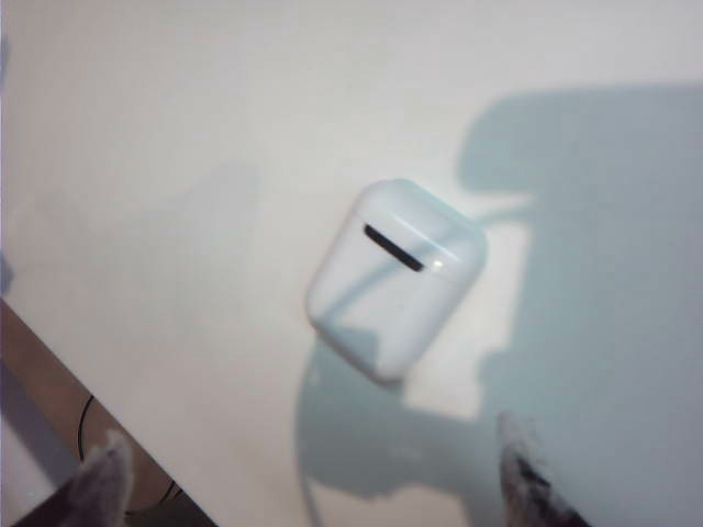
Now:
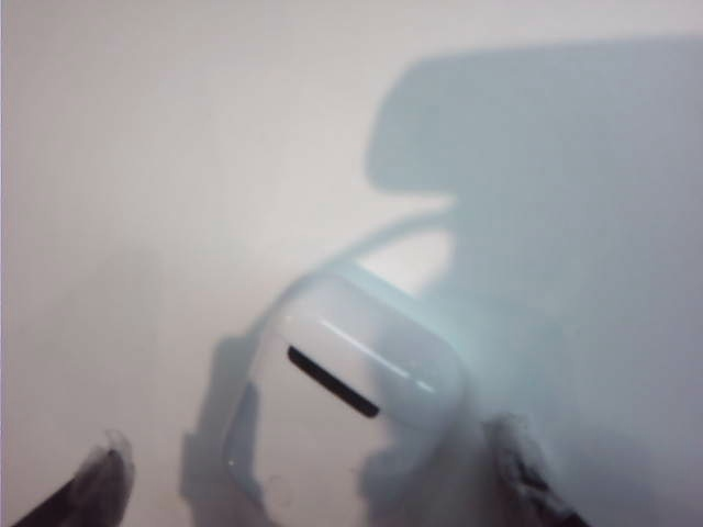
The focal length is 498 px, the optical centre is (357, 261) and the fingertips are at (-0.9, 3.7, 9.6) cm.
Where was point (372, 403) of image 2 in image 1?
[420, 263]
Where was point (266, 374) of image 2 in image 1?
[346, 241]
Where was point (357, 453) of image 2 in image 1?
[405, 295]
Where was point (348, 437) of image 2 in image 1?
[400, 284]
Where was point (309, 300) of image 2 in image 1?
[382, 194]
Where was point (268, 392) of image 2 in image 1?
[346, 253]
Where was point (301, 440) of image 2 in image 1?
[366, 286]
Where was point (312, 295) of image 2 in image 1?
[385, 192]
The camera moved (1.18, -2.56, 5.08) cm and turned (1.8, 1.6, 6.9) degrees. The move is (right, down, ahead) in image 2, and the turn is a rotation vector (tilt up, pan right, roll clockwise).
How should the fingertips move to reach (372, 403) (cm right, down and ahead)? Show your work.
In image 1: (420, 263)
Lens distortion: small
Corrected for the turn = (420, 263) rotated by (-1.8, -1.6, -6.9) degrees = (407, 272)
Shift in y = 272 - 403 = -131 px
Pixels from centre = 272 - 261 = 11 px
Depth = (focal length * move down - pixels from centre * move ahead) / shift = (498 * (-2.56) - 11 * 5.08) / (-131) = (-1274.88 - 55.88) / (-131) = -1330.76 / (-131) = 10.2 cm
Right of the camera = (x - centre x) * depth / focal length = (372 - 357) * 10.2 / 498 = 0.3 cm
Down from the camera = (y - centre y) * depth / focal length = (403 - 261) * 10.2 / 498 = 2.9 cm
From the fingertips = (right, down, depth) - fingertips = (0.3, 2.9, 10.2) - (-0.9, 3.7, 9.6) = (1.2, -0.8, 0.6) cm
Is that point where the fingertips would close? maybe
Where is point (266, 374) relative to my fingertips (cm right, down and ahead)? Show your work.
In image 1: (346, 241)
Lens distortion: small
Corrected for the turn = (346, 241) rotated by (-1.8, -1.6, -6.9) degrees = (331, 259)
Shift in y = 259 - 374 = -115 px
Pixels from centre = 259 - 261 = -2 px
Depth = (focal length * move down - pixels from centre * move ahead) / shift = (498 * (-2.56) - (-2) * 5.08) / (-115) = (-1274.88 - (-10.16)) / (-115) = -1264.72 / (-115) = 11.0 cm
Right of the camera = (x - centre x) * depth / focal length = (266 - 357) * 11.0 / 498 = -2.0 cm
Down from the camera = (y - centre y) * depth / focal length = (374 - 261) * 11.0 / 498 = 2.5 cm
From the fingertips = (right, down, depth) - fingertips = (-2.0, 2.5, 11.0) - (-0.9, 3.7, 9.6) = (-1.1, -1.2, 1.4) cm
Is that point where the fingertips would close? no
